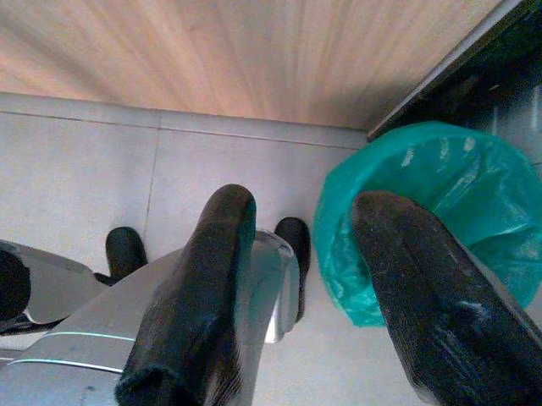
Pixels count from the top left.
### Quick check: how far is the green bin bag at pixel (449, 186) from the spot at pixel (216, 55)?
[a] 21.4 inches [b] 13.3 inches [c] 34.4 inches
b

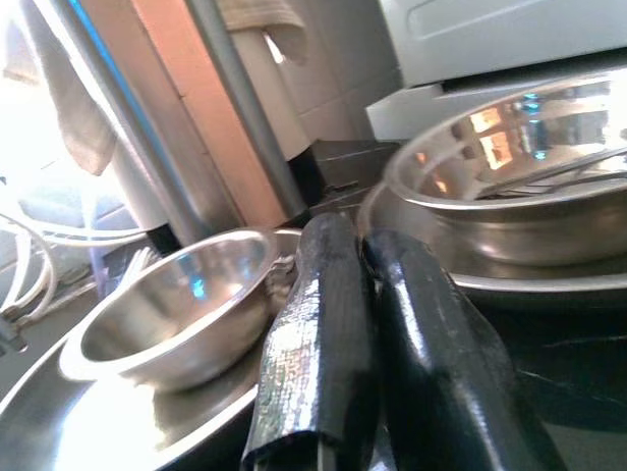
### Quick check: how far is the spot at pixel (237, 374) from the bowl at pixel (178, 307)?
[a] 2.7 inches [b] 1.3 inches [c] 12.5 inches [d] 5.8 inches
a

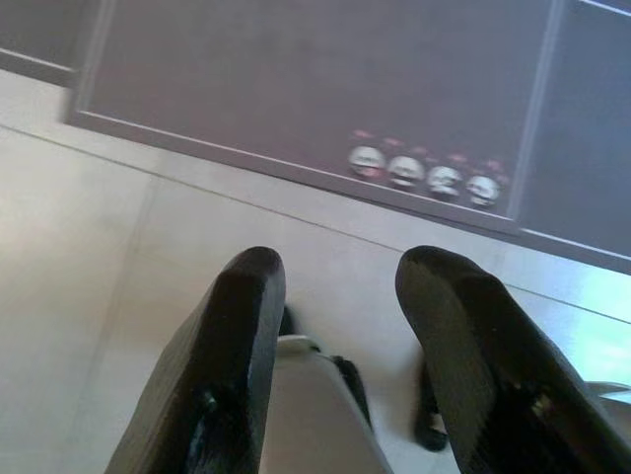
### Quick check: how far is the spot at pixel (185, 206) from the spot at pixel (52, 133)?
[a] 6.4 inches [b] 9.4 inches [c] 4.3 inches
b

